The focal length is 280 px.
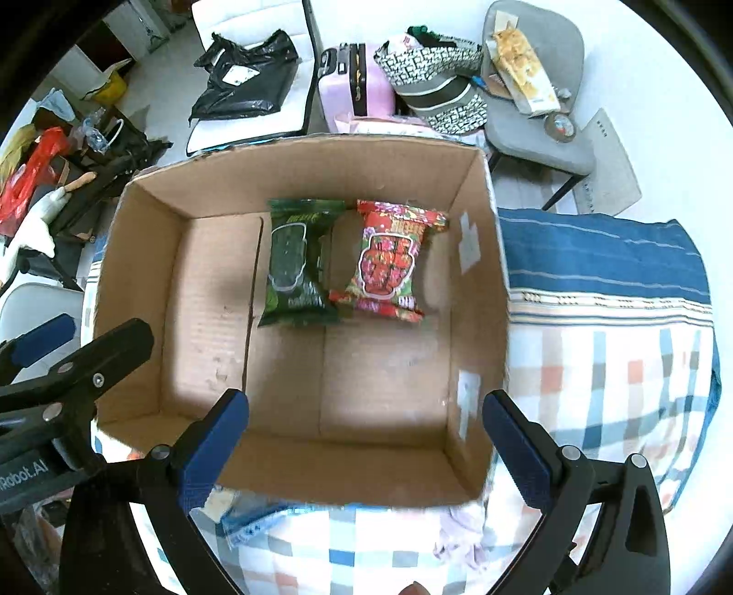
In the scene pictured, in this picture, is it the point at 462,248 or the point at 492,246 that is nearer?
the point at 492,246

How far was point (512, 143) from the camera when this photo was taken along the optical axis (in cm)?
59.2

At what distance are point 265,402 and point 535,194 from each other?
4.024 feet

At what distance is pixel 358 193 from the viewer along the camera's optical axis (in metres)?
0.24

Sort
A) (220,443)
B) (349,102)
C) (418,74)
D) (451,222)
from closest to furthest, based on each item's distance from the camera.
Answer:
1. (220,443)
2. (451,222)
3. (418,74)
4. (349,102)

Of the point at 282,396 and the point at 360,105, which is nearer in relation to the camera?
the point at 282,396

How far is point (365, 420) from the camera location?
0.781 ft

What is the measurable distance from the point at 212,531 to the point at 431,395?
0.967ft

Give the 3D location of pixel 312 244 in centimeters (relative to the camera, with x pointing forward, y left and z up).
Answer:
(22.8, 4.4, 5.6)

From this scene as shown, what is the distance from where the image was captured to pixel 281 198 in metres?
0.25

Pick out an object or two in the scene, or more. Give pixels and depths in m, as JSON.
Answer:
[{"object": "blue packet", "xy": [257, 517], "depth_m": 0.218}, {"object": "open cardboard box", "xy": [138, 293], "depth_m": 0.218}, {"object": "green soft packet", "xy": [296, 266], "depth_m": 0.221}, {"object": "red floral packet", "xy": [390, 263], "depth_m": 0.228}]

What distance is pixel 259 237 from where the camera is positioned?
26.9cm

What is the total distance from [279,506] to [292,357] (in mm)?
156

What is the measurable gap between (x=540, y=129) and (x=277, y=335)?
2.902 feet

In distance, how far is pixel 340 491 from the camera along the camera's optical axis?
0.493ft

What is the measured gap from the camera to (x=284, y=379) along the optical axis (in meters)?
0.25

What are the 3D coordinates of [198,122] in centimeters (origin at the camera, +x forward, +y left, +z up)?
(65.1, 54.3, 61.6)

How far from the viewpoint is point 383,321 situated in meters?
0.25
